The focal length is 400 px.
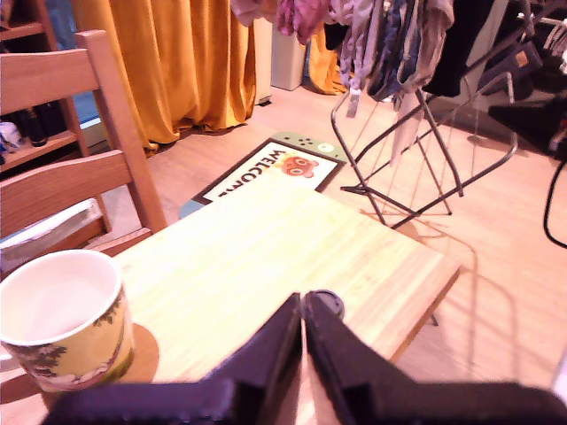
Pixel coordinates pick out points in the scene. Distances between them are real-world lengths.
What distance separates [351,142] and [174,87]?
0.897 meters

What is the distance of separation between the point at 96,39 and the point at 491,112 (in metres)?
0.453

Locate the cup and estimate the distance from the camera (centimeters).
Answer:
(57, 319), 30.4 centimeters

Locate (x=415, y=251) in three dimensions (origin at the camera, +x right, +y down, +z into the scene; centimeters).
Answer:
(13.6, 3.8, 42.4)

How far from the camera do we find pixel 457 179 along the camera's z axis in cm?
98.4

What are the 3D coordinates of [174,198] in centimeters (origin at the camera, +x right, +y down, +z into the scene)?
(-45.8, -7.2, 164.9)

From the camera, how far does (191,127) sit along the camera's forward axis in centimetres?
208.4

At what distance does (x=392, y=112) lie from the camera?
7.760 ft

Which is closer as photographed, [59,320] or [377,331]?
[59,320]

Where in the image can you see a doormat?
(275, 165)

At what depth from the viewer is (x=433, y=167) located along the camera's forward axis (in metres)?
1.815

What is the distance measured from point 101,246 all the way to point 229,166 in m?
1.302

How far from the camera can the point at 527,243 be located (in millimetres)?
1495

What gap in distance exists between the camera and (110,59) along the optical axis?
0.490m

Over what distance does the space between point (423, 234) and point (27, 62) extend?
4.535ft

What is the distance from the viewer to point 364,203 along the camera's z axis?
1.647 m

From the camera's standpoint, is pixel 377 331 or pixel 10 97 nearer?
pixel 377 331

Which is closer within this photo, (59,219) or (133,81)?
(59,219)

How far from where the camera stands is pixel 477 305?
127.2 cm
